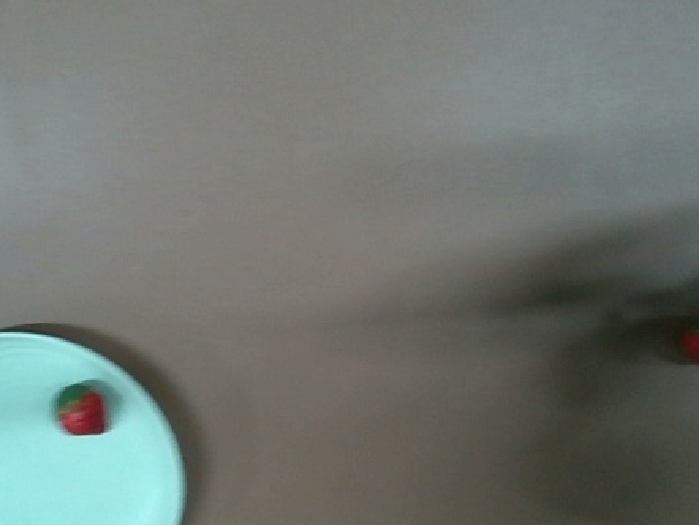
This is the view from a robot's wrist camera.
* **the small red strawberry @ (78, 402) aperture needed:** 1 inch
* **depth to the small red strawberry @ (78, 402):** 15 inches
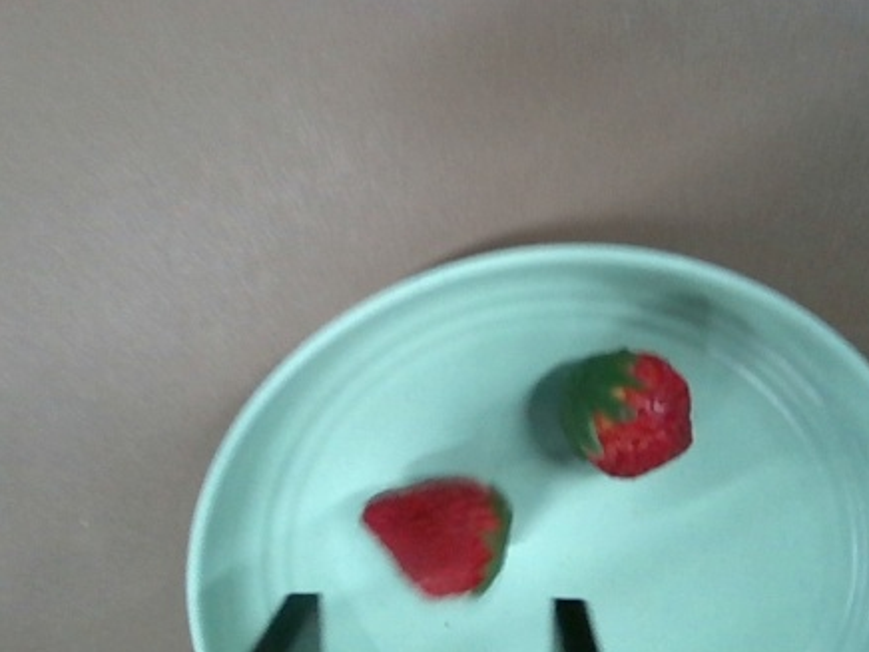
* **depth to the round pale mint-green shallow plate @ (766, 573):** 9 inches
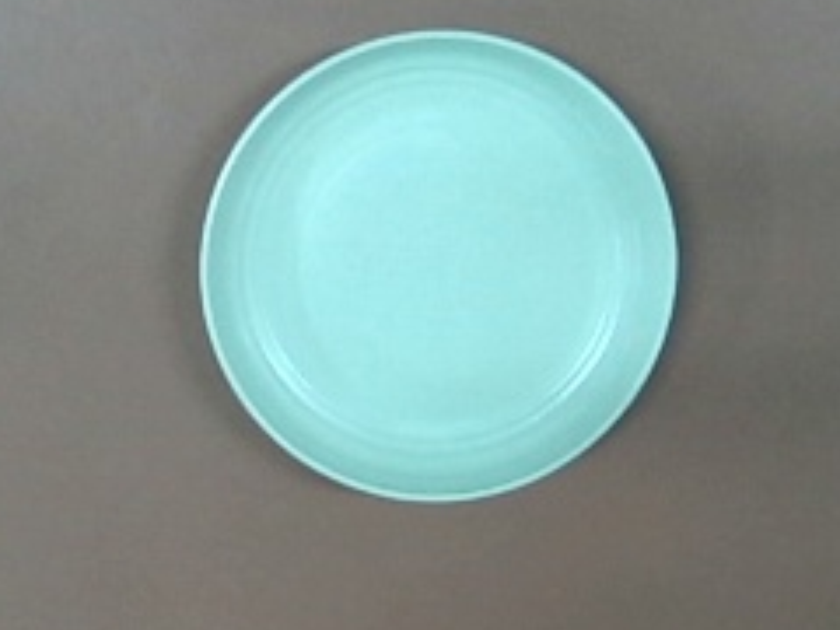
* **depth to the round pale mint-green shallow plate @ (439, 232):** 23 inches
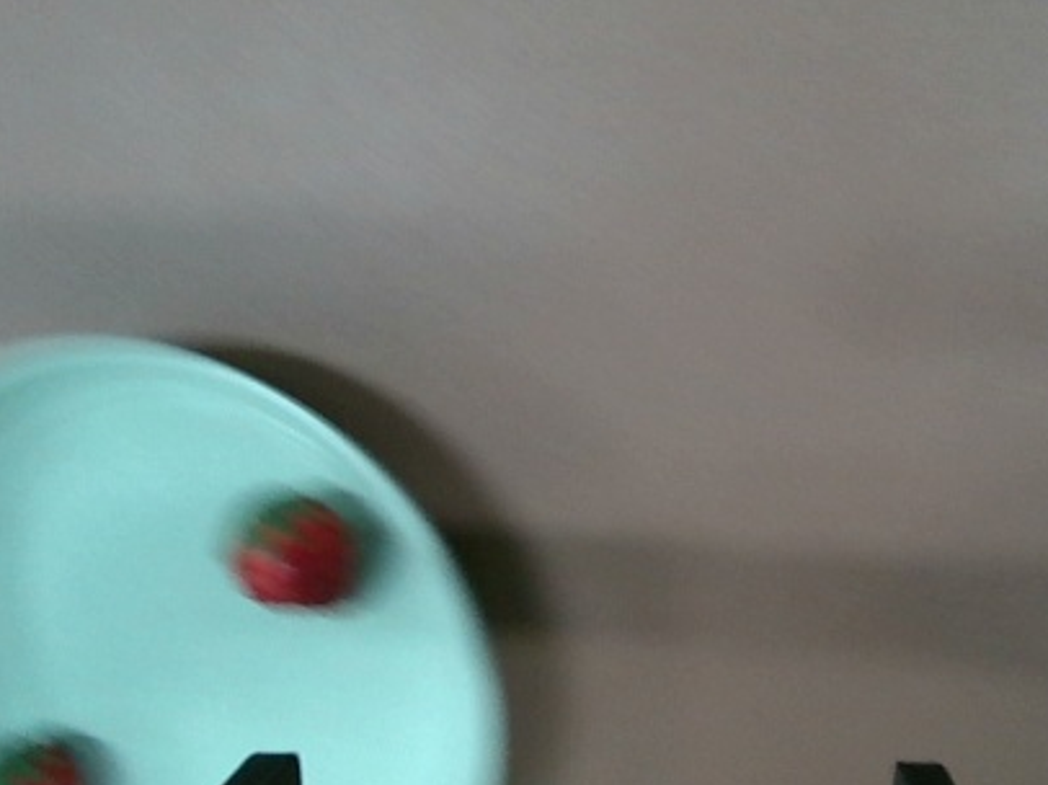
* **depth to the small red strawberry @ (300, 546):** 10 inches
